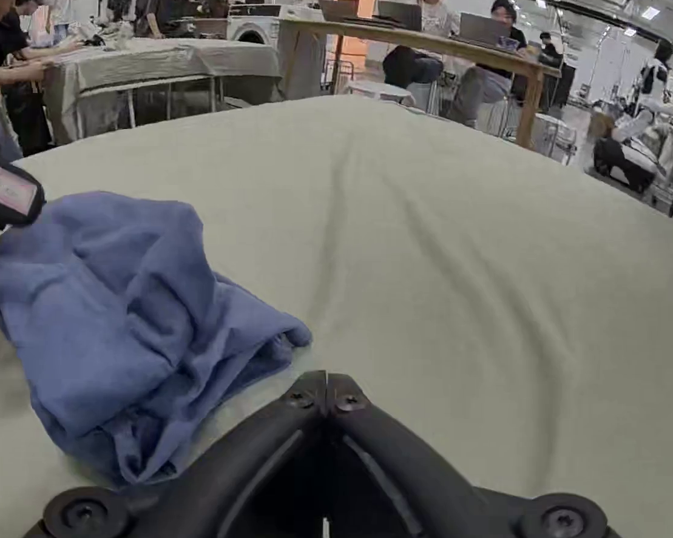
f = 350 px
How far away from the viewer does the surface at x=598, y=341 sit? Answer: 263 millimetres
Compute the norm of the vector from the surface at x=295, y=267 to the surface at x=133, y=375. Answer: 181 millimetres
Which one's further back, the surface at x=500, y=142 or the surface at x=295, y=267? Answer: The surface at x=500, y=142
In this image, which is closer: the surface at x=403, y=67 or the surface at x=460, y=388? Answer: The surface at x=460, y=388
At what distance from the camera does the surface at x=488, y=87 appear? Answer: 1964 millimetres
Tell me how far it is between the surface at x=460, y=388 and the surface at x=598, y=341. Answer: 167 millimetres
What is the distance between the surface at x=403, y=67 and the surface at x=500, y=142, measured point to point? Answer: 1677 millimetres
